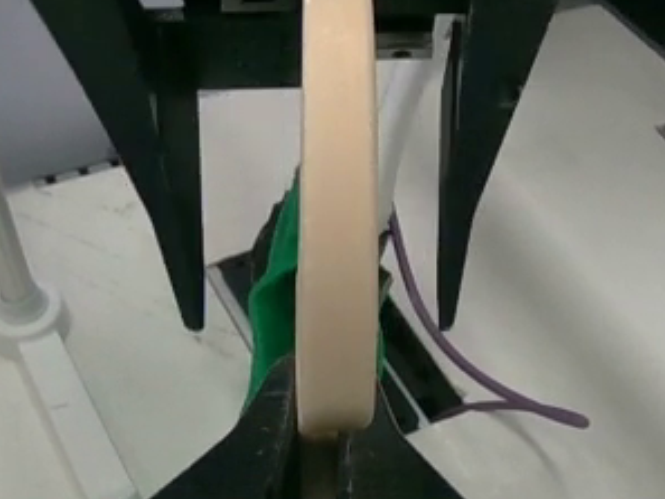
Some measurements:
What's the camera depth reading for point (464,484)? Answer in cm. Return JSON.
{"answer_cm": 60.6}
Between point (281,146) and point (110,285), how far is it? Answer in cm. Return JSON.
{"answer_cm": 21.5}
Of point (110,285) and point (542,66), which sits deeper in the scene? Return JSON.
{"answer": "point (542,66)"}
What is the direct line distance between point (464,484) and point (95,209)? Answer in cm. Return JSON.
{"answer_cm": 38.5}
